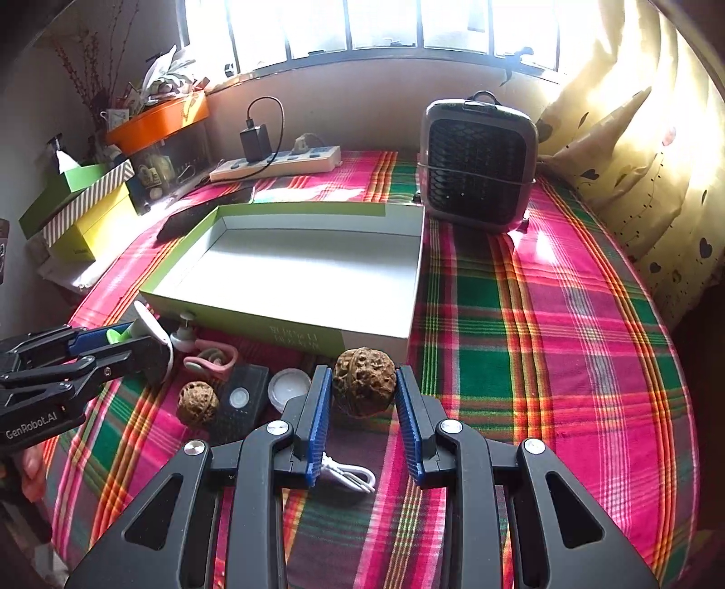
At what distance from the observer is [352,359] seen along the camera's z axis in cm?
11.4

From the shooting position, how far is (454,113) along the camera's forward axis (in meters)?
0.200

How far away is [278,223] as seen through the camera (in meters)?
0.291

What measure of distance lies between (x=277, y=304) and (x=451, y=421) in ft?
0.572

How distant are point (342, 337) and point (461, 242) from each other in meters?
0.170

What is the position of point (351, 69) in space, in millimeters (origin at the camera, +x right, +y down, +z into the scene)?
(-17, -464, 409)

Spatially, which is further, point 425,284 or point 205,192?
point 205,192

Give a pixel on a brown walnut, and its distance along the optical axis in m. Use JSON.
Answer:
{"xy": [364, 381], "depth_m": 0.107}

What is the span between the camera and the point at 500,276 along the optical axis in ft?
0.742

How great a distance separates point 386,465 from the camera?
13.4 cm

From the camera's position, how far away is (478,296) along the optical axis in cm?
21.2

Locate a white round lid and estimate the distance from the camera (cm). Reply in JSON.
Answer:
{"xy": [289, 388], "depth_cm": 15.3}

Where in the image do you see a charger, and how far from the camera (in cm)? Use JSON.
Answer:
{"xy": [256, 143], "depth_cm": 41.7}

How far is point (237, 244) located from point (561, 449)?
0.348m

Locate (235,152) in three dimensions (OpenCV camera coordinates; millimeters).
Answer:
(-323, -390, 592)

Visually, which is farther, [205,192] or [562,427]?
[205,192]

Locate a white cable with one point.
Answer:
(347,476)

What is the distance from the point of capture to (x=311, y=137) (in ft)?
1.519

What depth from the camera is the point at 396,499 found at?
0.121 metres

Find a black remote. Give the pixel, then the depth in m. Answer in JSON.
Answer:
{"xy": [238, 406], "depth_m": 0.141}

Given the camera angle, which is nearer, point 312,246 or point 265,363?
point 265,363

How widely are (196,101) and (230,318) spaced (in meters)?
0.602

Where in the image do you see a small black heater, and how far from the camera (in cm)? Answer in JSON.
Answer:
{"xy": [478, 170], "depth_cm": 22.3}
